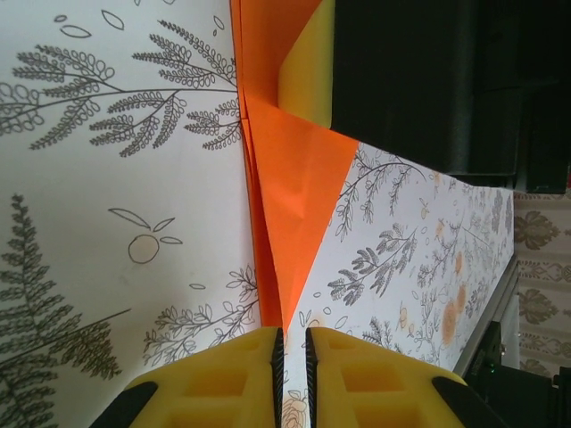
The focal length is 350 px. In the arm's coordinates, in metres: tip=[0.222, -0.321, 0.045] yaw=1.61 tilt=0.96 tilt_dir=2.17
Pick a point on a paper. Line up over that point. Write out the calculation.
Paper: pixel (128, 276)
Going straight down, the gripper lands at: (221, 320)
Offset right in the picture ≈ -0.030 m
Offset up in the picture ≈ 0.018 m
Picture right, in the arm's axes = (cos(yaw), sin(yaw)) = (cos(1.61), sin(1.61)) = (-0.039, 0.999)
Picture up, in the arm's axes = (-sin(yaw), cos(yaw)) = (-0.999, -0.039)
Move = offset right × picture right + offset up × picture up = -0.030 × (-0.039, 0.999) + 0.018 × (-0.999, -0.039) = (-0.017, -0.031) m
Target = tip + move = (0.222, -0.321) + (-0.017, -0.031) = (0.205, -0.352) m
Length of the move = √((-0.017)² + (-0.031)²) = 0.035 m
Lined up to begin with (within 0.02 m)? 0.035 ≥ 0.02, so no
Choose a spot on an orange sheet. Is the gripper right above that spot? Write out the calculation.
Orange sheet: pixel (298, 160)
Going straight down, the gripper lands at: (221, 320)
Offset right in the picture ≈ 0.036 m
Offset up in the picture ≈ 0.056 m
Picture right, in the arm's axes = (cos(yaw), sin(yaw)) = (cos(1.61), sin(1.61)) = (-0.039, 0.999)
Picture up, in the arm's axes = (-sin(yaw), cos(yaw)) = (-0.999, -0.039)
Move = offset right × picture right + offset up × picture up = 0.036 × (-0.039, 0.999) + 0.056 × (-0.999, -0.039) = (-0.057, 0.034) m
Target = tip + move = (0.222, -0.321) + (-0.057, 0.034) = (0.165, -0.287) m
Length of the move = √((-0.057)² + 0.034²) = 0.066 m
Lined up (within 0.02 m)? 0.066 ≥ 0.02, so no
